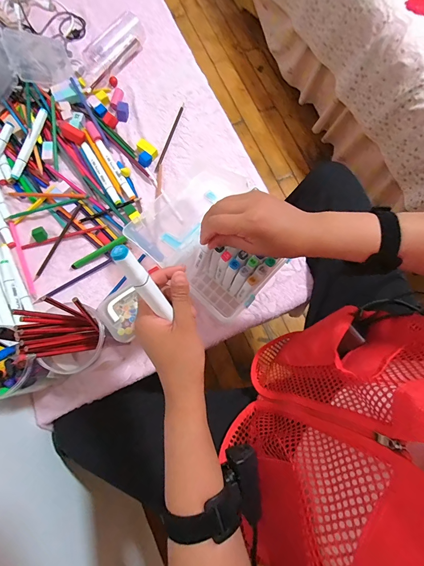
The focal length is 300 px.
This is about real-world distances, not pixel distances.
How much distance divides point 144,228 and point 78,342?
241 mm

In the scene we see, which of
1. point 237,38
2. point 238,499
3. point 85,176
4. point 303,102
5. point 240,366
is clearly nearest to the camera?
point 238,499

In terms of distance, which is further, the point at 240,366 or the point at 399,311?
the point at 240,366

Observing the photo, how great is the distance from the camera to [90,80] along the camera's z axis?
660 millimetres

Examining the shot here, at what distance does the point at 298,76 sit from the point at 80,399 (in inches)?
48.70

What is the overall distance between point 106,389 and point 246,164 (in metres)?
0.516

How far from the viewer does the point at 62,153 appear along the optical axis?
24.09 inches

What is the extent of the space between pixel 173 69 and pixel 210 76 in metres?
0.690

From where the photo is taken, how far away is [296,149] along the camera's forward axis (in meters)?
1.174

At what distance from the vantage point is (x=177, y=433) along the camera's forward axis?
0.283 m

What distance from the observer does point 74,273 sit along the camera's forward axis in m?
0.562

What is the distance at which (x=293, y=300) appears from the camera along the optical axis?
1.848 ft

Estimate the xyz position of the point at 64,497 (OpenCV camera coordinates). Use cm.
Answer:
(-24.5, 35.5, 49.0)

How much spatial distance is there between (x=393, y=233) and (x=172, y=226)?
1.270ft

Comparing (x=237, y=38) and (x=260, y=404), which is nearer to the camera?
(x=260, y=404)

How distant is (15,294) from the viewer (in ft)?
1.759

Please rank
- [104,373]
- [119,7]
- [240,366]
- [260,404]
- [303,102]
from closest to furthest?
[260,404]
[104,373]
[119,7]
[240,366]
[303,102]

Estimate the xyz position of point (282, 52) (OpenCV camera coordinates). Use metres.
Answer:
(0.262, -0.861, 1.105)

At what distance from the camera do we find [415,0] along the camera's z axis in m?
0.795

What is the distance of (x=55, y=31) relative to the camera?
0.666 meters

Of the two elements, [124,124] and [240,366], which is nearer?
[124,124]

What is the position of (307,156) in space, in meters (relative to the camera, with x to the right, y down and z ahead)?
(0.375, -0.500, 1.167)

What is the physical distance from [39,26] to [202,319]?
79.2 cm
